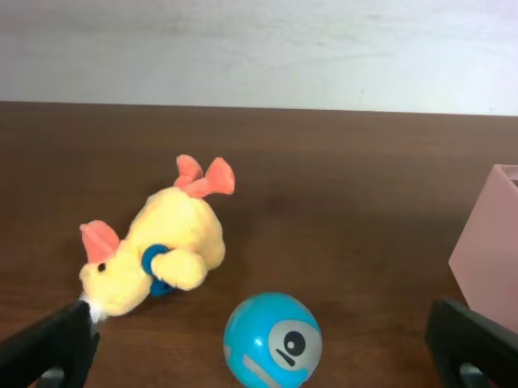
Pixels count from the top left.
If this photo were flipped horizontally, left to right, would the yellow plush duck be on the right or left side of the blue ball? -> Right.
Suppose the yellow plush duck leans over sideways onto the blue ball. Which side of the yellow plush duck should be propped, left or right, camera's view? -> Right.
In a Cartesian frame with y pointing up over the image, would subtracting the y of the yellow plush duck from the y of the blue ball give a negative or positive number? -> Negative.
